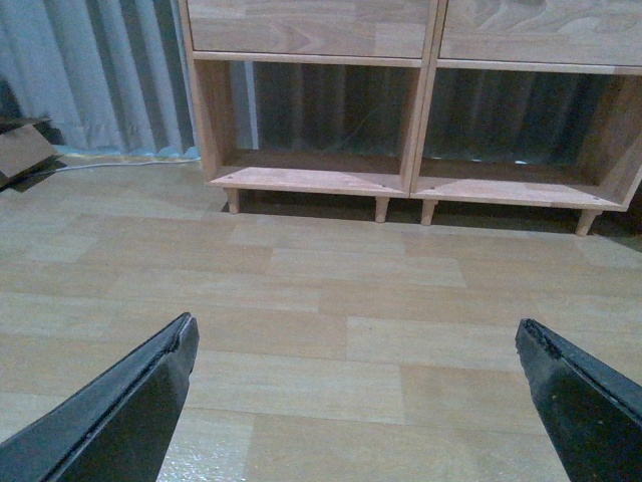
I want to know how far the surface at column 412, row 339 is from the surface at column 366, row 313.
A) 2.9 inches
B) 4.5 inches
=> B)
I want to know how far the surface at column 467, row 34 is from the surface at column 86, row 439.
A) 42.2 inches
B) 5.3 inches
C) 10.6 inches
D) 21.2 inches
=> A)
I want to know how far the surface at column 406, row 325 is from the surface at column 76, row 340.
A) 44.3 inches
B) 25.9 inches
C) 15.1 inches
=> B)
is the surface at column 76, row 340 further away than 20 inches from cam
A) Yes
B) No
=> A)
what depth is the surface at column 366, row 313 at
A) 67.5 inches
B) 47.9 inches
C) 34.0 inches
=> C)
the surface at column 86, row 439 vs the surface at column 412, row 339, which is further away
A) the surface at column 86, row 439
B) the surface at column 412, row 339
=> B)
What's the camera-distance offset of the surface at column 282, row 233 beyond the surface at column 467, row 34?
A) 14.2 inches
B) 8.3 inches
C) 4.8 inches
D) 24.2 inches
=> B)
Is the camera more than 16 inches away from the surface at column 406, row 325?
A) No
B) Yes
=> B)
